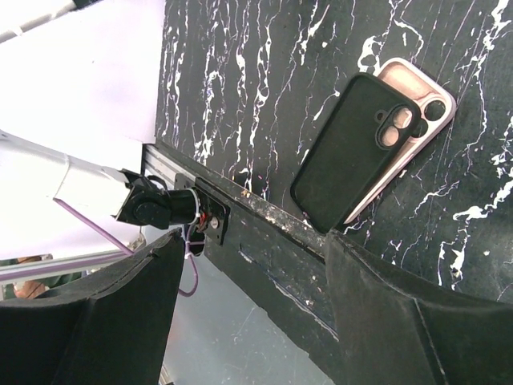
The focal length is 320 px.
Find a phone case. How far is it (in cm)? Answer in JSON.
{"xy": [373, 119], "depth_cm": 27.6}
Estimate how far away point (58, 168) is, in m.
0.393
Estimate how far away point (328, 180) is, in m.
0.319
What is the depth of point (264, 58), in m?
0.412
